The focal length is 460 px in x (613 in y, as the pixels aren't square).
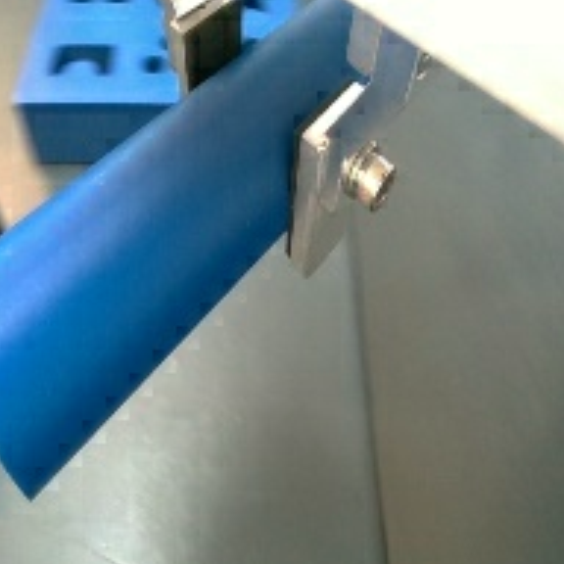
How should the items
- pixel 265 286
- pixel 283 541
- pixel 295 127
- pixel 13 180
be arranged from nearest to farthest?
1. pixel 295 127
2. pixel 283 541
3. pixel 265 286
4. pixel 13 180

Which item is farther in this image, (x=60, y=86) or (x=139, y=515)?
(x=60, y=86)

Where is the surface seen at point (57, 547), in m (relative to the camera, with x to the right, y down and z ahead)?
(-0.130, 0.115, 0.253)

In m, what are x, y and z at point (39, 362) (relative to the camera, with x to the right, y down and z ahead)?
(-0.047, 0.012, 0.085)

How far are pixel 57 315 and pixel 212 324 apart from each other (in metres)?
0.239

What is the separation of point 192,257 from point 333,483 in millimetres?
212

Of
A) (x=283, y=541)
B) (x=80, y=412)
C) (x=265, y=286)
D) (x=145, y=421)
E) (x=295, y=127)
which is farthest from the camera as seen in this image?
(x=265, y=286)

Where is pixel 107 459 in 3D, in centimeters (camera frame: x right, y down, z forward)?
(-10.9, 8.3, 27.7)

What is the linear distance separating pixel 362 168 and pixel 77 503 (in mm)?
241

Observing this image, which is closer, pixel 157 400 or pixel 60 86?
pixel 157 400

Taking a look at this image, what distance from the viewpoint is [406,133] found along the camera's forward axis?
352mm

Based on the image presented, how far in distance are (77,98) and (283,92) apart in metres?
0.283

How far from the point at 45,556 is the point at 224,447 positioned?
0.113m

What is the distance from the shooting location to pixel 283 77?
0.123 m

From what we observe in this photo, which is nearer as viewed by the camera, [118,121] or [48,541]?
[48,541]

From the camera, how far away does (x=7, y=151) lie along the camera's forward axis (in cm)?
38.1

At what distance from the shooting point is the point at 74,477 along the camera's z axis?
27.0 cm

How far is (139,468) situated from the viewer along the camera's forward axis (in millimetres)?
277

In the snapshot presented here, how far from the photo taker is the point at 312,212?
117 mm

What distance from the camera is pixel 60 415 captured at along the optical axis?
89 millimetres

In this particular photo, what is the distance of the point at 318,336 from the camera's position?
1.081 feet

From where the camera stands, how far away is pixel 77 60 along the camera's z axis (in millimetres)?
380
